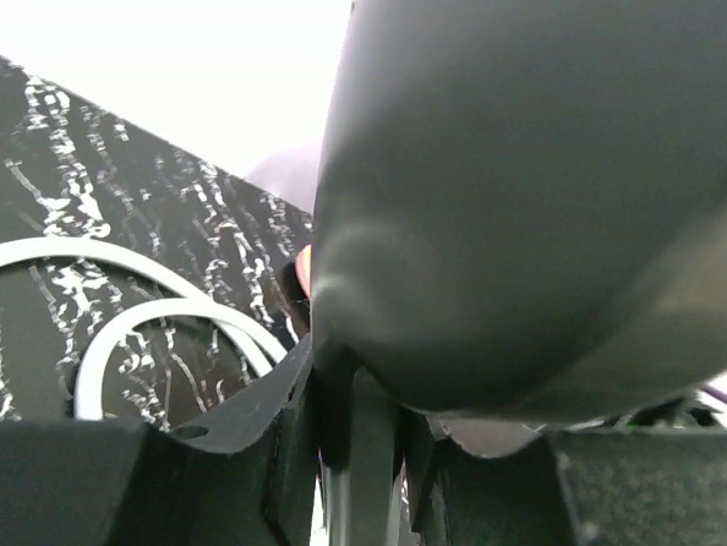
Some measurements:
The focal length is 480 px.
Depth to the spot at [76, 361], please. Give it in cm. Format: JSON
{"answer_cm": 32.0}
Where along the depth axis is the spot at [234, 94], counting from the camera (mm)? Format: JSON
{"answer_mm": 620}
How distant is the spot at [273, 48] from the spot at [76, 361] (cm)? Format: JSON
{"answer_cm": 44.1}
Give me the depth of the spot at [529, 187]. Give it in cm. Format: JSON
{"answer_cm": 5.6}
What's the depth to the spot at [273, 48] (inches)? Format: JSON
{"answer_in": 23.3}
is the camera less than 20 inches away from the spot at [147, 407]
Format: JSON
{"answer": true}
